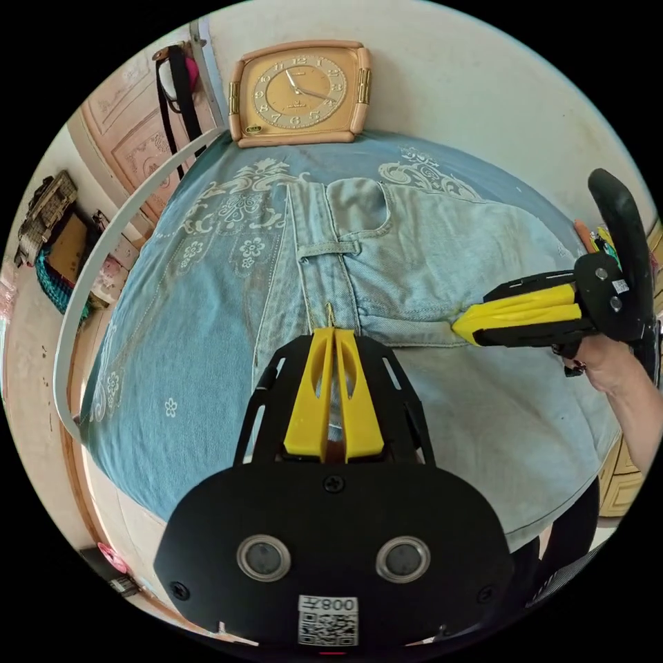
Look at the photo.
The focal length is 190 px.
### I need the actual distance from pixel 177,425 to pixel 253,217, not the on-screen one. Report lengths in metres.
0.275 m

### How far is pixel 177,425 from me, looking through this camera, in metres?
0.148 m

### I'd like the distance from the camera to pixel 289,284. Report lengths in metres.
0.190 m

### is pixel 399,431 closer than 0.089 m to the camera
Yes

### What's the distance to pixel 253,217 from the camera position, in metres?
0.230 m

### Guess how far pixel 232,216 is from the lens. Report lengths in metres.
0.233 m

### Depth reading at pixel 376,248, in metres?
0.180 m

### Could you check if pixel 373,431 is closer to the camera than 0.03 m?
No

